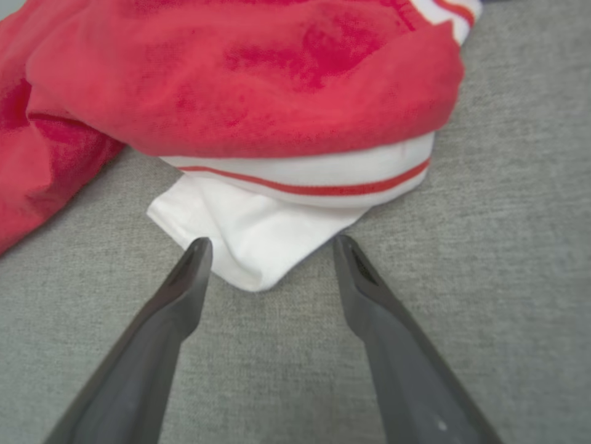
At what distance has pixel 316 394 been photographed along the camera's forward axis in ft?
0.310

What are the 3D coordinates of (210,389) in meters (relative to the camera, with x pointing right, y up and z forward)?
(-0.030, -0.059, 0.104)

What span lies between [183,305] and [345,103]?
0.070 m

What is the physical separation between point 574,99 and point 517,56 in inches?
0.89

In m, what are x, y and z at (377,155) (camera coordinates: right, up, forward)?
(0.022, 0.018, 0.085)

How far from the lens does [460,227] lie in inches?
3.75

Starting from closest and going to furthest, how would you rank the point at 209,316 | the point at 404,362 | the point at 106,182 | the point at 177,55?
the point at 404,362 < the point at 177,55 < the point at 209,316 < the point at 106,182

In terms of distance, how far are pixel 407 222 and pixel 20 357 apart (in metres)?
0.190

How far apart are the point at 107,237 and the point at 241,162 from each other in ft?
0.286

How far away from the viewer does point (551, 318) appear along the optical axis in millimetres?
84

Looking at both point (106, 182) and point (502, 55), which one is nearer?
point (502, 55)

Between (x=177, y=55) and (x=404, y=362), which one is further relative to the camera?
(x=177, y=55)

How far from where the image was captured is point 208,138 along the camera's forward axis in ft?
0.286

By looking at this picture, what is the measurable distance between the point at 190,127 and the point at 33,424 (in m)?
0.157

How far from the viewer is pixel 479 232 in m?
0.094

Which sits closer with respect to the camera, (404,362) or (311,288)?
(404,362)

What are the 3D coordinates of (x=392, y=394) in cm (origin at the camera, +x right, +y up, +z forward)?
(2.1, -3.7, 6.8)

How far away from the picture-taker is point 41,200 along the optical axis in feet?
0.434

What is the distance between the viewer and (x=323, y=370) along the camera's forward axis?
0.313 ft

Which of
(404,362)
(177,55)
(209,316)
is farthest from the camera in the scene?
(209,316)

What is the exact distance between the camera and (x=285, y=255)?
10.1 cm

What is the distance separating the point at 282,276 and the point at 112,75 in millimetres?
87

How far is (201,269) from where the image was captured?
9.1 centimetres
